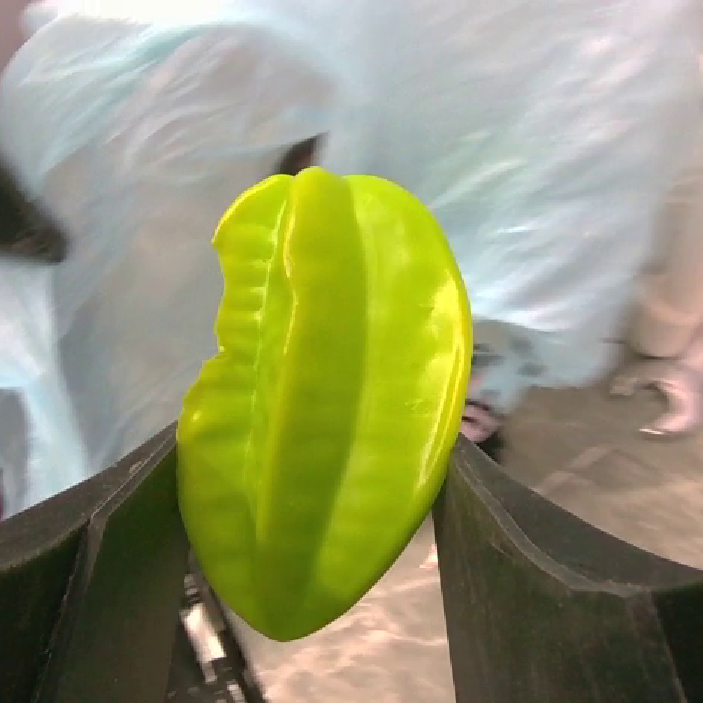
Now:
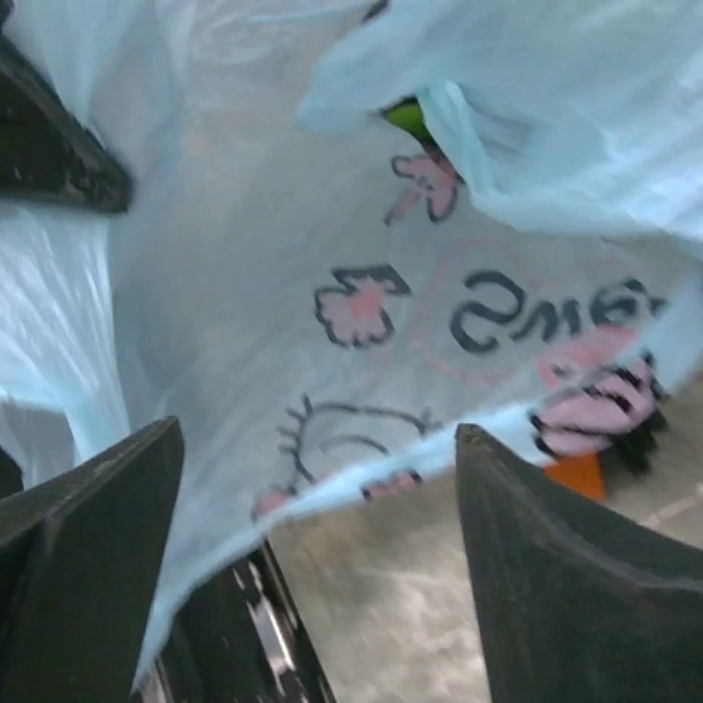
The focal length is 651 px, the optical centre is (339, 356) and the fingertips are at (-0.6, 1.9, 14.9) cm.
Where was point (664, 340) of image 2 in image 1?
[502, 381]
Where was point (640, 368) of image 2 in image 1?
[486, 400]
